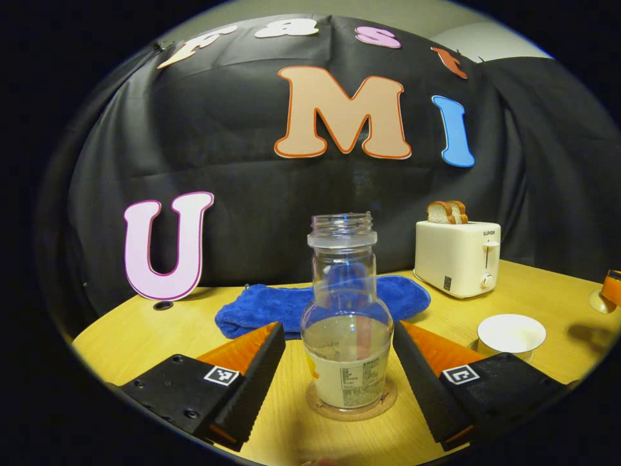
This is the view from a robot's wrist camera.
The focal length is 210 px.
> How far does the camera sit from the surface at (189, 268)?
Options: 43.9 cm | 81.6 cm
43.9 cm
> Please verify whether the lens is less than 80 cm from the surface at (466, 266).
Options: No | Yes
Yes
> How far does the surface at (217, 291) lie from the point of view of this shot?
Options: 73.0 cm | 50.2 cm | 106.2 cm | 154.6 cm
50.2 cm
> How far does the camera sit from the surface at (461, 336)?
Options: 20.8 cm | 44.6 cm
20.8 cm
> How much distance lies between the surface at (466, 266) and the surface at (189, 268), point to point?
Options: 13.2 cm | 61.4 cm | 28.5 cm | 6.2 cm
61.4 cm
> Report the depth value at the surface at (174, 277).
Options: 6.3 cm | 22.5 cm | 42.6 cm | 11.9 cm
42.6 cm
